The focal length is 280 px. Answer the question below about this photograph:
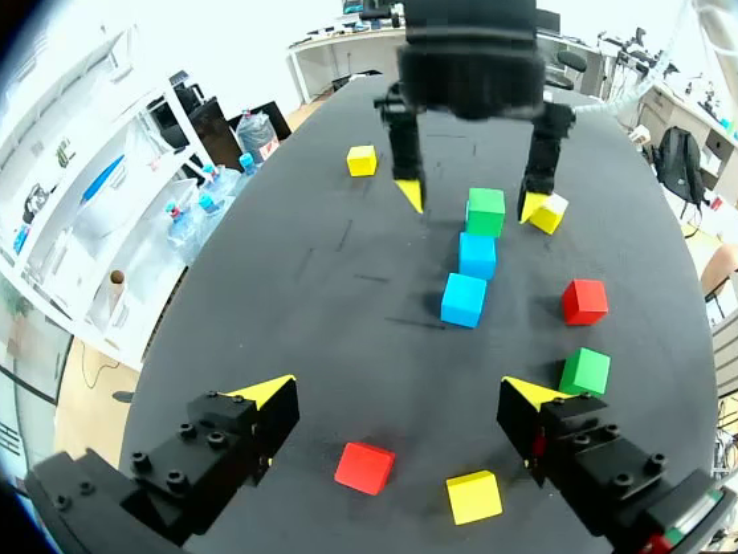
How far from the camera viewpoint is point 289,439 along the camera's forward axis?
193 mm

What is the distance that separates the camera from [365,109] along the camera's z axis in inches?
19.25

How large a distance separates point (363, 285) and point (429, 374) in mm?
102

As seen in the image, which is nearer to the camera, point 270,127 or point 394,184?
point 394,184

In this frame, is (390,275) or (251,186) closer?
(390,275)

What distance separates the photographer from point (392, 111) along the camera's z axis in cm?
16.5

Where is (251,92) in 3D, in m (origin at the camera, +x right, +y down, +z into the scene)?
(-1.106, -1.645, 1.945)

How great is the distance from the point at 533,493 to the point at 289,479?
187mm

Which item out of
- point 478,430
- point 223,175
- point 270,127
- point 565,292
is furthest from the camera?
point 270,127

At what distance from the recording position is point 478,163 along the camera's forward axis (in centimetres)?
32.7

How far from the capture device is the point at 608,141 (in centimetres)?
32.5

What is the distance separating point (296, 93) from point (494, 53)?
3134 millimetres

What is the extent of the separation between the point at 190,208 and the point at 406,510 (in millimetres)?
1401

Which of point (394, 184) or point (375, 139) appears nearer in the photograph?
point (394, 184)

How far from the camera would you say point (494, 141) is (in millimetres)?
353

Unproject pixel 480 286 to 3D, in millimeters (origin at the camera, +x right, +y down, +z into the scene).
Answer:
(85, 8, 201)

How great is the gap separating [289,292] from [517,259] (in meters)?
0.226

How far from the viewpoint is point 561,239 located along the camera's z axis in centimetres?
24.0

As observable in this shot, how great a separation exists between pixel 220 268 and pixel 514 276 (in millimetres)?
332

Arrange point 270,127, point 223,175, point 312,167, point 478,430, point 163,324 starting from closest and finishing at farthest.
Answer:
1. point 478,430
2. point 163,324
3. point 312,167
4. point 223,175
5. point 270,127

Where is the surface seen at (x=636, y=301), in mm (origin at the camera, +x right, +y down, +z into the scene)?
(265, 24, 181)

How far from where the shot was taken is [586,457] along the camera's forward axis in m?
0.041

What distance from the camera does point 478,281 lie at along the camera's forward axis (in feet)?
0.667
